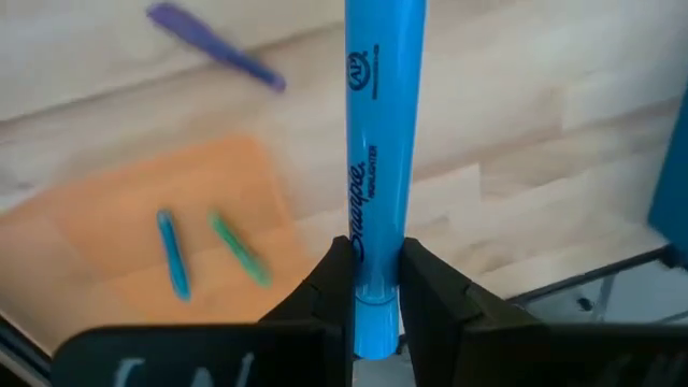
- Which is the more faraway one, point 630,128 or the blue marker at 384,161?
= point 630,128
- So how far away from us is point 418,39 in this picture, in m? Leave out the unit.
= 0.073
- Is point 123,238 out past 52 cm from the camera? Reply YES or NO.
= NO
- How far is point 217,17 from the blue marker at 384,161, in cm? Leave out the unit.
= 19.1
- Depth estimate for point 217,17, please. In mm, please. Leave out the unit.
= 215
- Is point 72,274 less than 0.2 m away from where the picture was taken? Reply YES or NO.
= NO
